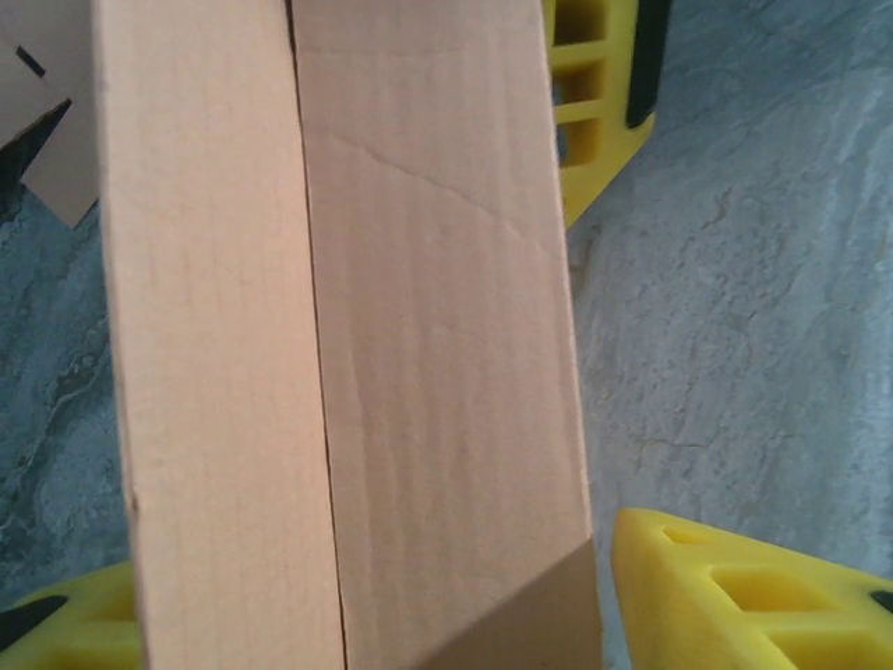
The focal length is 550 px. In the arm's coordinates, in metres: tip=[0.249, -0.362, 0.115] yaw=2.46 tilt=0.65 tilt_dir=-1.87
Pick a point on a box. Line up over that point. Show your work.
Box: pixel (345, 373)
Spot straight below the gripper: (461, 542)
Gap right in the picture ~ -0.006 m
Gap up in the picture ~ 0.026 m
Picture right, in the arm's axes = (cos(yaw), sin(yaw)) = (cos(2.46), sin(2.46)) = (-0.777, 0.630)
Picture up, in the arm's axes = (-sin(yaw), cos(yaw)) = (-0.630, -0.777)
Move = gap right * picture right + gap up * picture up = -0.006 * (-0.777, 0.630) + 0.026 * (-0.630, -0.777) = (-0.012, -0.024) m
Target = tip + move = (0.249, -0.362) + (-0.012, -0.024) = (0.237, -0.386) m
Distance to move = sqrt((-0.012)**2 + (-0.024)**2) = 0.027 m
Lined up before the move (within 0.02 m)? 0.027 >= 0.02, so no
